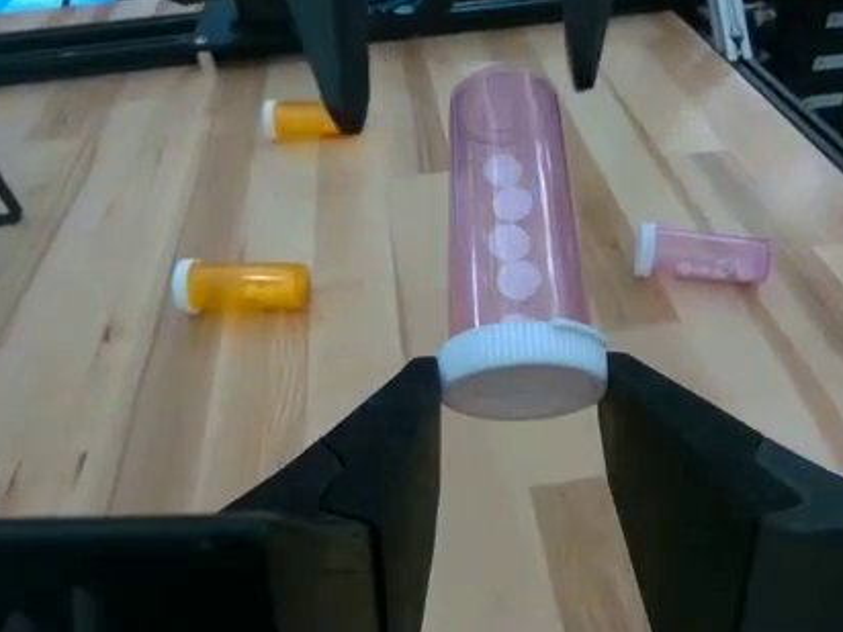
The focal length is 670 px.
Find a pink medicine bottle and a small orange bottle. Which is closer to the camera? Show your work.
Pink medicine bottle: pixel (520, 356), depth ≈ 9.2 cm
Small orange bottle: pixel (215, 287), depth ≈ 32.9 cm
Comparison: 9.2 < 32.9
Closer: pink medicine bottle
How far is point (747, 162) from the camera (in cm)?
41.5
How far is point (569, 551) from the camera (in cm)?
23.7
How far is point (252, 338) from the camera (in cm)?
32.4
